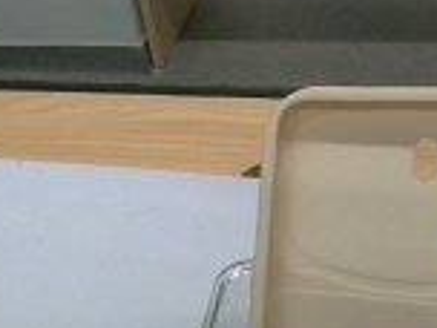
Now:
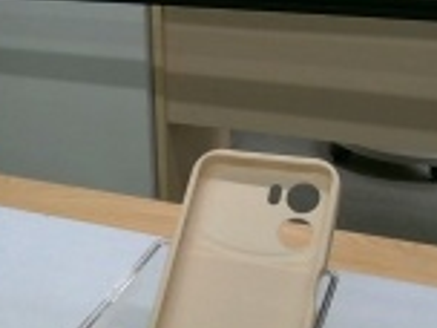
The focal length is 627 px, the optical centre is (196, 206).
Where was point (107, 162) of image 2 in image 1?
[78, 2]
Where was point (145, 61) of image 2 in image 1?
out of view
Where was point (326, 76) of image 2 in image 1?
out of view
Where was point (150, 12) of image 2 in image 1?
out of view
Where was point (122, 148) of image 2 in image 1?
out of view
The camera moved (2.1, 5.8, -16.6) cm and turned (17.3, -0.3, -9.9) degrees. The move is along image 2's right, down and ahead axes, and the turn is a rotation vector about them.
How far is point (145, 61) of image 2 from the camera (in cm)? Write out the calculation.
In image 1: out of view, so can't triangulate
Depth by eye ≈ 155.9 cm
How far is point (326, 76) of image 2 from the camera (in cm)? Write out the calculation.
In image 1: out of view, so can't triangulate
Depth by eye ≈ 143.7 cm
